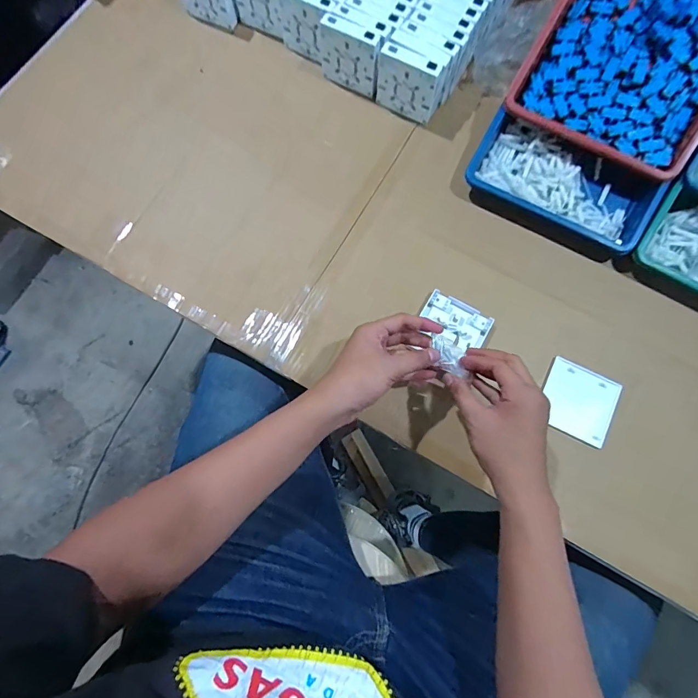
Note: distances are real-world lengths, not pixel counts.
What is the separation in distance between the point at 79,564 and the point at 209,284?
0.35m

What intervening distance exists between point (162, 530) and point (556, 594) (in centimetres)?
32.9

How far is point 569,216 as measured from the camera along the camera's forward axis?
553 mm

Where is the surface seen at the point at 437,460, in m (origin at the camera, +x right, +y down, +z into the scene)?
(0.107, 0.134, 0.504)

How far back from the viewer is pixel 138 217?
594 millimetres

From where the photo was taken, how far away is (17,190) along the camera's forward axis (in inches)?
23.58

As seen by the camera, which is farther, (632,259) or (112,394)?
(112,394)

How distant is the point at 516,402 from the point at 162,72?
2.341 feet

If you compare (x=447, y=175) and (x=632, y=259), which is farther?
(x=447, y=175)

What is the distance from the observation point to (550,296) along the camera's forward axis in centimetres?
56.4

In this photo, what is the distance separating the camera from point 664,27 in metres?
0.51

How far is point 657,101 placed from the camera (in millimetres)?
525

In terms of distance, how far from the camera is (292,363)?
1.754 ft

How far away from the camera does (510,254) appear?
57.2 centimetres

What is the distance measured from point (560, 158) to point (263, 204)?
412 millimetres

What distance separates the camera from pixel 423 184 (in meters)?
0.59

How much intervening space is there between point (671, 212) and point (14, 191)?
90.5 cm

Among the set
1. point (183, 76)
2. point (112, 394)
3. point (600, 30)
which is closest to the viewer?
point (600, 30)

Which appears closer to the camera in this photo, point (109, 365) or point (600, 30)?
point (600, 30)

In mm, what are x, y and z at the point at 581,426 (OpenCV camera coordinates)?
(281, 94, 505)

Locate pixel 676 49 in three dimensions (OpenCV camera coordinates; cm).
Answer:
(40.1, -36.7, 51.3)

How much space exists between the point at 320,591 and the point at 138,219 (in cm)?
53.4

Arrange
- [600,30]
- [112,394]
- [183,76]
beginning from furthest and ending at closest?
1. [112,394]
2. [183,76]
3. [600,30]
